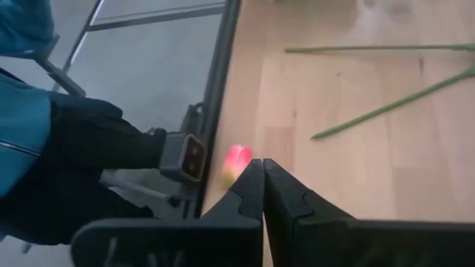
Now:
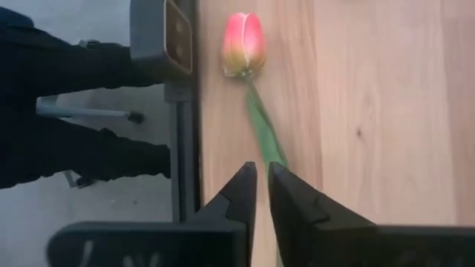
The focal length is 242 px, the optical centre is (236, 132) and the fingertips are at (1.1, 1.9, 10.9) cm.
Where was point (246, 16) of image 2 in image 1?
[241, 148]
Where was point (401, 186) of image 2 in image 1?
out of view
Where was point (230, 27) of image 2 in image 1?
[229, 154]
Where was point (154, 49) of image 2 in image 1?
[173, 165]
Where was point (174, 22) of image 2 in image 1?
[192, 148]
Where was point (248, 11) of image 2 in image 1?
[244, 145]
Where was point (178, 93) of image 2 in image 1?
[188, 194]
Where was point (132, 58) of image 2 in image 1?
[160, 167]
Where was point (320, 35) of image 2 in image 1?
[296, 166]
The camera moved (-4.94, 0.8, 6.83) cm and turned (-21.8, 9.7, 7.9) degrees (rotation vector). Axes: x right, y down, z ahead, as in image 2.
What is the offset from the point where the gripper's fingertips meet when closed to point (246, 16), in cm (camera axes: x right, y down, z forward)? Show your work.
Match in image 1: (241, 148)
Lens distortion: small
Corrected for the turn = (241, 148) rotated by (21.8, -9.7, -7.9) degrees = (194, 55)
Disparity in x = 194 - 246 = -52 px
Pixels from centre = 194 - 236 = -42 px
Depth = (focal length × move right - pixels from centre × move ahead) / disparity = (242 × (-4.94) - (-42) × 6.83) / (-52) = (-1195.48 - (-286.86)) / (-52) = -908.62 / (-52) = 17.5 cm
Right of the camera = (x - centre x) × depth / focal length = (246 - 236) × 17.5 / 242 = 0.7 cm
Down from the camera = (y - centre y) × depth / focal length = (16 - 132) × 17.5 / 242 = -8.4 cm
Offset = (right, down, depth) - fingertips = (0.7, -8.4, 17.5) - (1.1, 1.9, 10.9) = (-0.4, -10.3, 6.6) cm
Between the fingers? no
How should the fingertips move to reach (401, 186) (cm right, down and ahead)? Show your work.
Match in image 1: out of view, so can't triangulate
Depth ≈ 18.3 cm
Right of the camera ≈ 12.7 cm
Down from the camera ≈ 4.2 cm
Offset = (right, down, depth) - fingertips = (12.7, 4.2, 18.3) - (1.1, 1.9, 10.9) = (11.6, 2.3, 7.4) cm
Between the fingers? no
